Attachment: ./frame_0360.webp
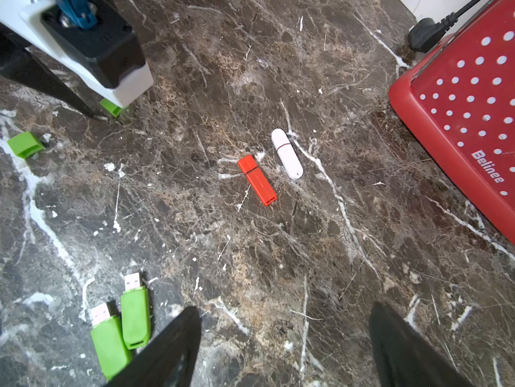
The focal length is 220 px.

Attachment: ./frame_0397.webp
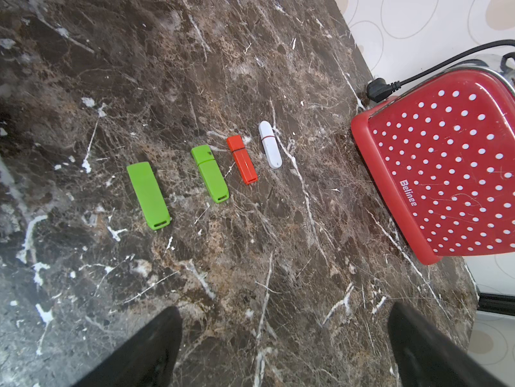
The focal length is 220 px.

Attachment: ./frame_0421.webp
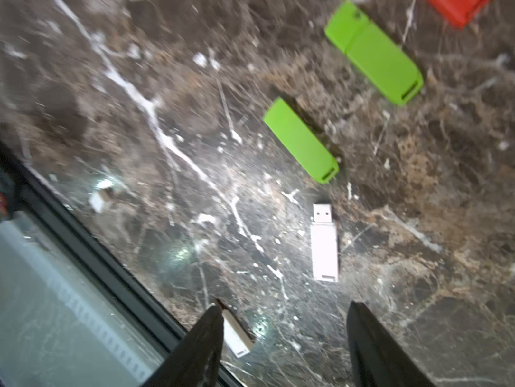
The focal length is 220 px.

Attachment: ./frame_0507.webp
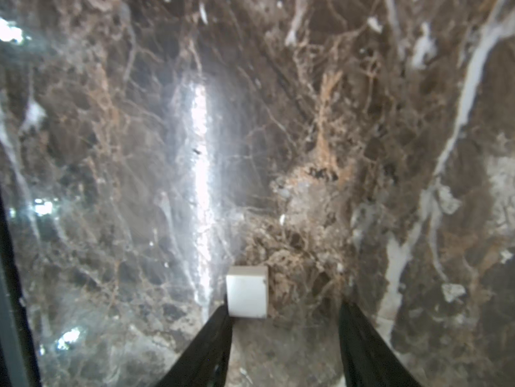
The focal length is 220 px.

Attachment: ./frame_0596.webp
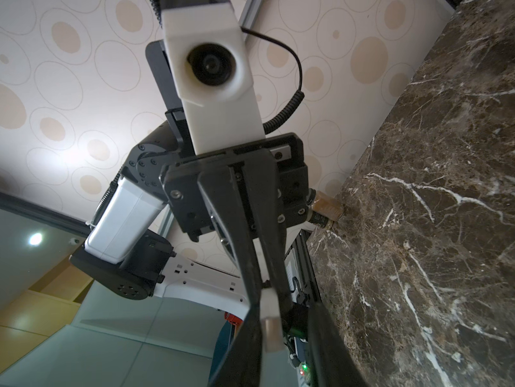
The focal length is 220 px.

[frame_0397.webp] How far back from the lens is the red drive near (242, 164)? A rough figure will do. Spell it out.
Twenty-five centimetres.

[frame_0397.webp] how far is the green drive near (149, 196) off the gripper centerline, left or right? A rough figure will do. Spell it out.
Left: twelve centimetres.

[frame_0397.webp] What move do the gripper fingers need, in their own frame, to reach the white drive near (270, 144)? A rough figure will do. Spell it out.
Left: two centimetres / up: one centimetre / forward: twenty-one centimetres.

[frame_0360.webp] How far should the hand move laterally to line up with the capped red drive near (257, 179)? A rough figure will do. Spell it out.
Left: three centimetres.

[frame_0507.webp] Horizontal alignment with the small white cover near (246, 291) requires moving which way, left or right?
Left.

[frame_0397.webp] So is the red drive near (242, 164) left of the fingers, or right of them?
Left.

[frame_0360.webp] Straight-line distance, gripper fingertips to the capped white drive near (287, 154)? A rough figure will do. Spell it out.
Eighteen centimetres.

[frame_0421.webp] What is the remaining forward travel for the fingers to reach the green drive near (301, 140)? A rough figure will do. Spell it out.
Eight centimetres.

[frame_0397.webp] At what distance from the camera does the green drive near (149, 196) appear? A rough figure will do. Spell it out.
Nineteen centimetres.

